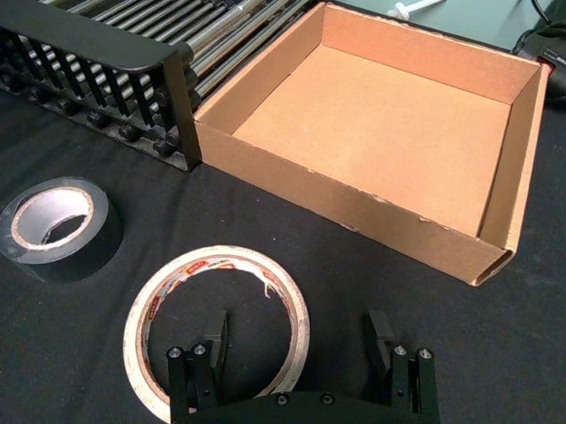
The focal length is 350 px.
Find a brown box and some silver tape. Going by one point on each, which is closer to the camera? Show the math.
Brown box: pixel (380, 132), depth ≈ 27.8 cm
Silver tape: pixel (100, 231), depth ≈ 18.8 cm
Comparison: 18.8 < 27.8
Answer: silver tape
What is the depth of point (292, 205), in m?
0.231
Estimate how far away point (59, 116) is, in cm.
27.5
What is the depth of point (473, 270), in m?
0.192
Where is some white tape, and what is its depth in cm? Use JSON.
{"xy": [217, 256], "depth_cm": 20.1}
